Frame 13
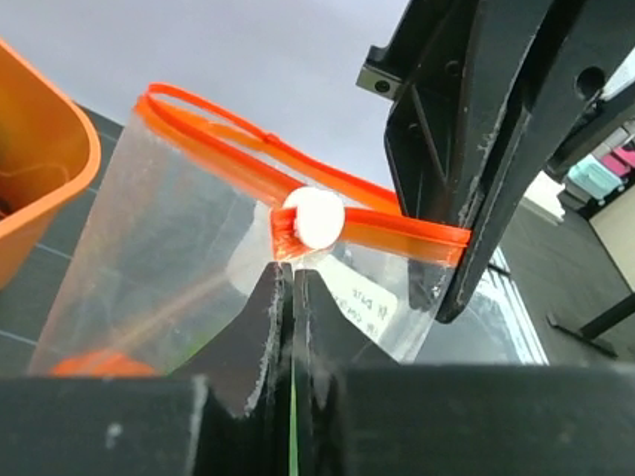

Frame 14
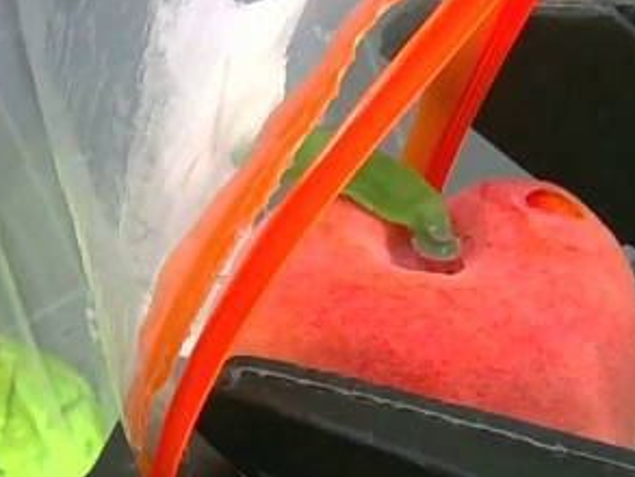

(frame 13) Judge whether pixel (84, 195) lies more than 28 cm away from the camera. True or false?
true
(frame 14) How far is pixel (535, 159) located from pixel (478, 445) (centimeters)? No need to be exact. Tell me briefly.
From pixel (535, 159) to pixel (478, 445) it is 9 cm.
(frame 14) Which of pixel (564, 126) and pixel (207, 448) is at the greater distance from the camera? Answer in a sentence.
Of the pair pixel (564, 126) and pixel (207, 448), the one farther out is pixel (564, 126).
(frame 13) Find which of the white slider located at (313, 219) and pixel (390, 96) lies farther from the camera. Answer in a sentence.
In terms of distance to the camera, between the white slider located at (313, 219) and pixel (390, 96) the larger belongs to pixel (390, 96).
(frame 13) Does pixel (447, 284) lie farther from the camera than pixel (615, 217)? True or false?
false
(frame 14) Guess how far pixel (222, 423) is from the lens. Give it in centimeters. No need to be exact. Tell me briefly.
The distance from the camera to pixel (222, 423) is 10 cm.
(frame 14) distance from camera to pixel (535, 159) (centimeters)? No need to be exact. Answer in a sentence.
The distance between the camera and pixel (535, 159) comes out to 17 cm.
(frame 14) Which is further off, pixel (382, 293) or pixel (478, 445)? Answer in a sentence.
Of pixel (382, 293) and pixel (478, 445), the more remote from the camera is pixel (382, 293).
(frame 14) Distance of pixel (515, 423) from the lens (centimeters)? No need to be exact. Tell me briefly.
Measured from the camera, pixel (515, 423) is 10 cm away.
